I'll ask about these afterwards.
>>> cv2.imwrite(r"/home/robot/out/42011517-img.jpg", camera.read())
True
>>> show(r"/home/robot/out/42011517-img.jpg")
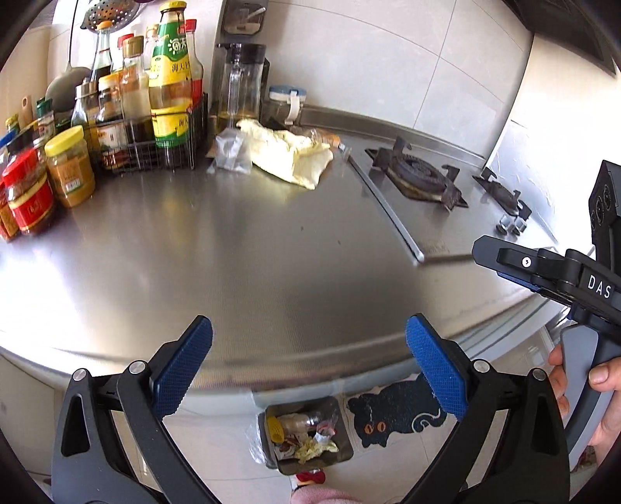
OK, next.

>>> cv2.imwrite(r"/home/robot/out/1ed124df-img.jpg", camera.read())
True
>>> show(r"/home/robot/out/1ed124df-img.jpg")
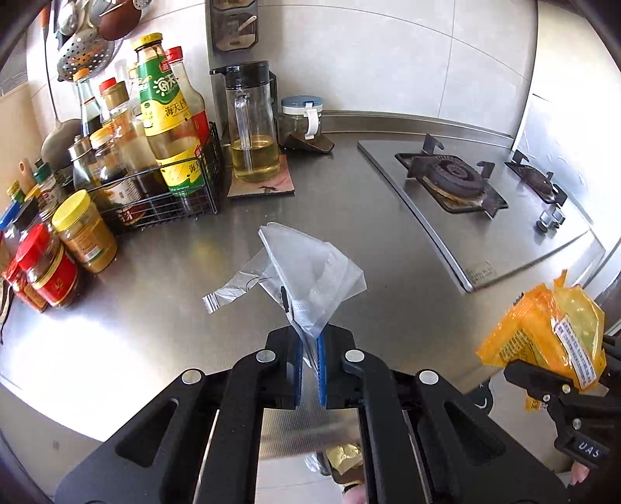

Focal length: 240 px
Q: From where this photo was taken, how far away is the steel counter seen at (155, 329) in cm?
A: About 20.7 centimetres.
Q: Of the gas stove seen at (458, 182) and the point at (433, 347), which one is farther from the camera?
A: The gas stove seen at (458, 182) sits farther back.
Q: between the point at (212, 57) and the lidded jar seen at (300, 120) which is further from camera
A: The lidded jar seen at (300, 120) is further away.
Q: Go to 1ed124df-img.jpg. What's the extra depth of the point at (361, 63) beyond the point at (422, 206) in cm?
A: Looks like 10.5 centimetres.
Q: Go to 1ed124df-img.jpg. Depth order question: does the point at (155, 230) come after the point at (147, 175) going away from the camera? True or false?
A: True
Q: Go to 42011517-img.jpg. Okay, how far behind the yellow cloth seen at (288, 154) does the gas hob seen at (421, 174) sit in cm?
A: My estimate is 9.2 centimetres.
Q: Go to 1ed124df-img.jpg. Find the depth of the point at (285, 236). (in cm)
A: Close to 14.3 centimetres.
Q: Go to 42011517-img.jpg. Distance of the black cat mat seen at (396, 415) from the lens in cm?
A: 80.8 centimetres from the camera.
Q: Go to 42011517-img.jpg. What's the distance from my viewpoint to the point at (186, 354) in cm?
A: The depth is 7.8 centimetres.
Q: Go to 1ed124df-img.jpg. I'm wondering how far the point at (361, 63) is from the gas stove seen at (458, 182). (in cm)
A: I'd say 36.4 centimetres.
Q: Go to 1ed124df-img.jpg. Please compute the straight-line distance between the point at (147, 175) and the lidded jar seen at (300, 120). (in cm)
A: 30.2 centimetres
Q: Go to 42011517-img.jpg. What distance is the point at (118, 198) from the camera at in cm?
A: The depth is 25.1 centimetres.
